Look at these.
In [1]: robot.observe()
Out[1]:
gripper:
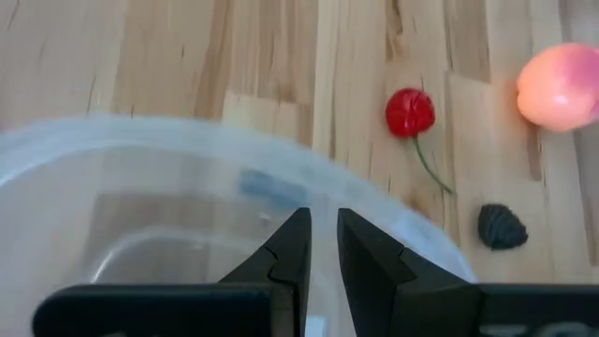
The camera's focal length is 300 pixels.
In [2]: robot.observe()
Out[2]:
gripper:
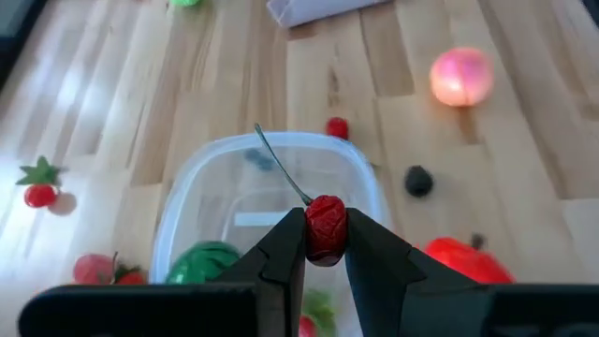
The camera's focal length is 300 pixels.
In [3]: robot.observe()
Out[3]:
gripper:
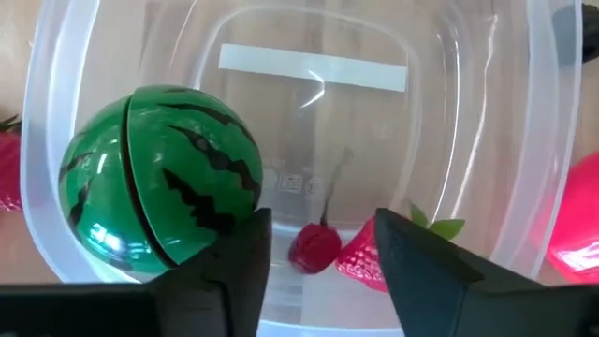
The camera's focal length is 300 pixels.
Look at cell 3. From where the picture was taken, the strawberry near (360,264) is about 12 cm away.
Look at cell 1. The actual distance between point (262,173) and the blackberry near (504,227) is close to 14 cm.
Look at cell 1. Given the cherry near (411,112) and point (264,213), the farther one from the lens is the cherry near (411,112).
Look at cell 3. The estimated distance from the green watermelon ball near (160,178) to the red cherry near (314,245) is 7 cm.
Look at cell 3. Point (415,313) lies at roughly 8 cm from the camera.
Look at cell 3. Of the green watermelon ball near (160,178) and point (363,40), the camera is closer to the green watermelon ball near (160,178).
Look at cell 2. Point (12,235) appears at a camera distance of 31 cm.
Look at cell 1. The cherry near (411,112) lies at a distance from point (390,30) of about 6 cm.
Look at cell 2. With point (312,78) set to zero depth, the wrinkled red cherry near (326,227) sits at -24 cm.
